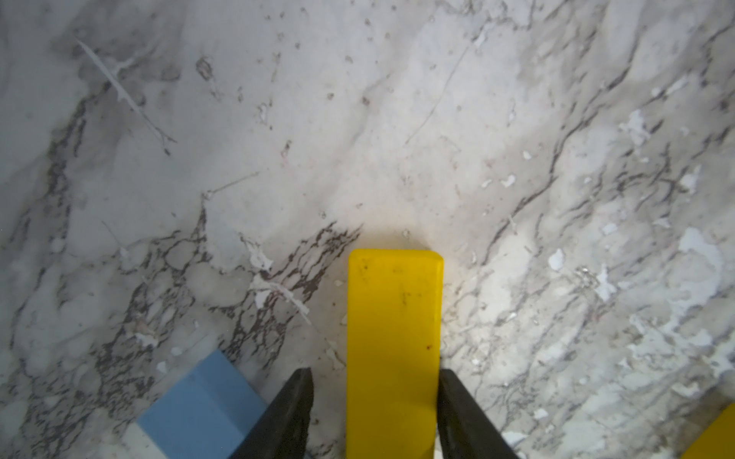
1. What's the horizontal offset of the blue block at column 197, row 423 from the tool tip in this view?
5.9 centimeters to the left.
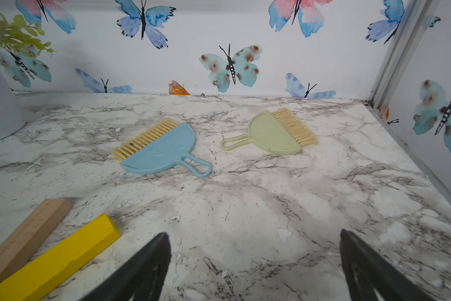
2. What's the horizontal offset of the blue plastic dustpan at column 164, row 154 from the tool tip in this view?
13.8 centimeters to the left.
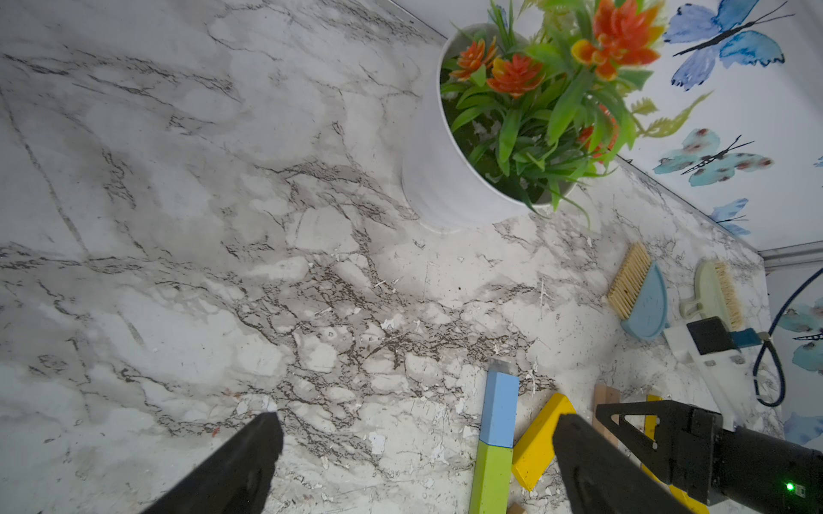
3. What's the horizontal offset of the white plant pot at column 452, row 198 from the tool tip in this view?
2.8 centimeters to the right.
